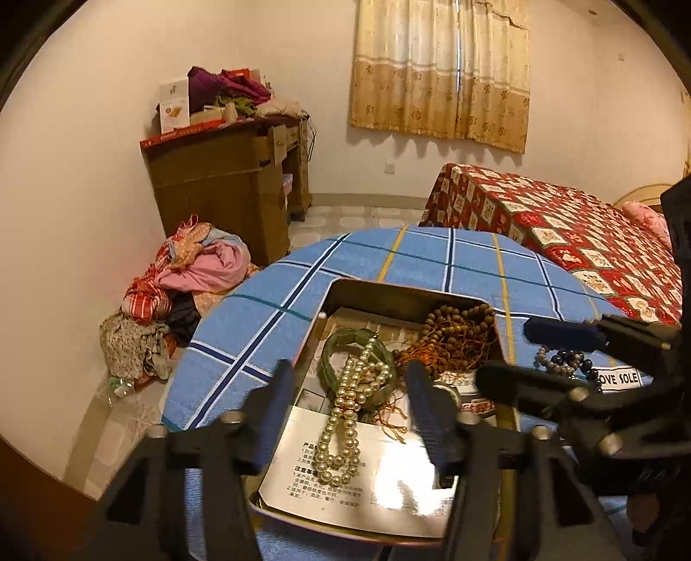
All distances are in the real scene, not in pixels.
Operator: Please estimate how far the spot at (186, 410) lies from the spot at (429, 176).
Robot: ~89.7 inches
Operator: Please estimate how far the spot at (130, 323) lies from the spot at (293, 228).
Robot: ~51.6 inches
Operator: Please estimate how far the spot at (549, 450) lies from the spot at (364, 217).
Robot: ~80.5 inches
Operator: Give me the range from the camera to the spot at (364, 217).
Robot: Estimated at 78.1 inches.
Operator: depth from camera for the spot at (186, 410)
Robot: 6.5 inches or so.
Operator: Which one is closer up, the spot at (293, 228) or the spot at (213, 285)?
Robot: Should be the spot at (213, 285).
